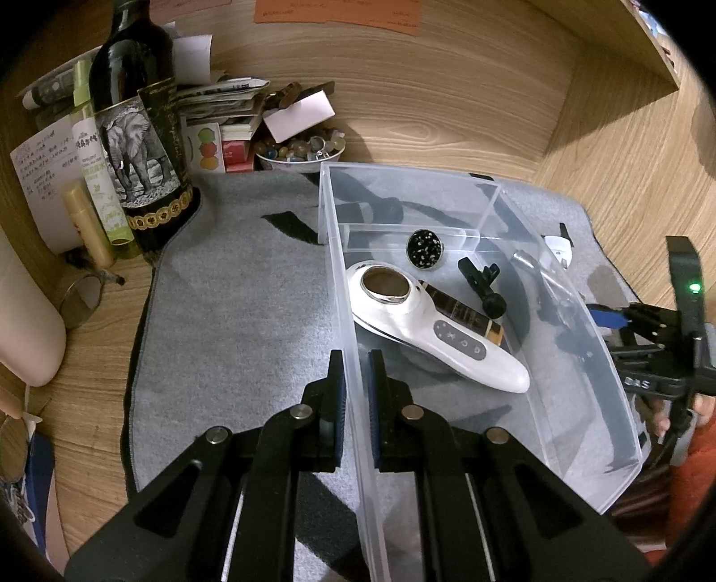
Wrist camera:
The distance between the camera and point (189, 163) comes out to 215 mm.
The distance from the camera to point (536, 371) is 175 mm.
Point (533, 124) sits 355 mm from the camera.
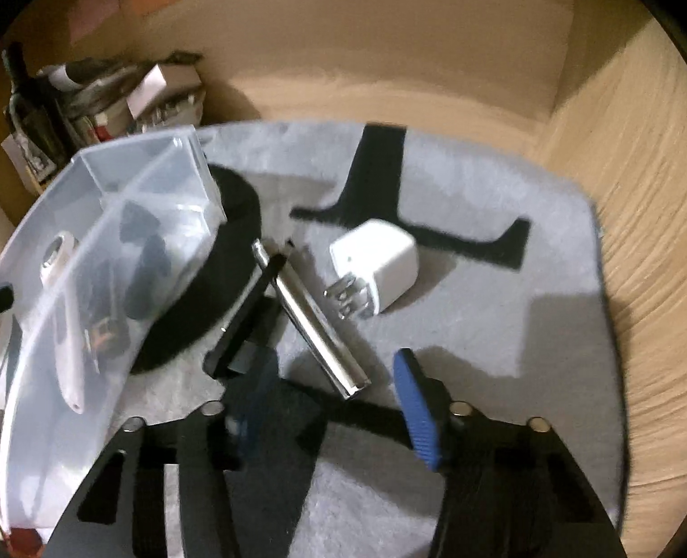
The distance between the camera and point (466, 161) comes out to 206 mm.
The distance from the camera to point (184, 132) is 123 mm.
Point (157, 305) sits 143 mm from the camera.
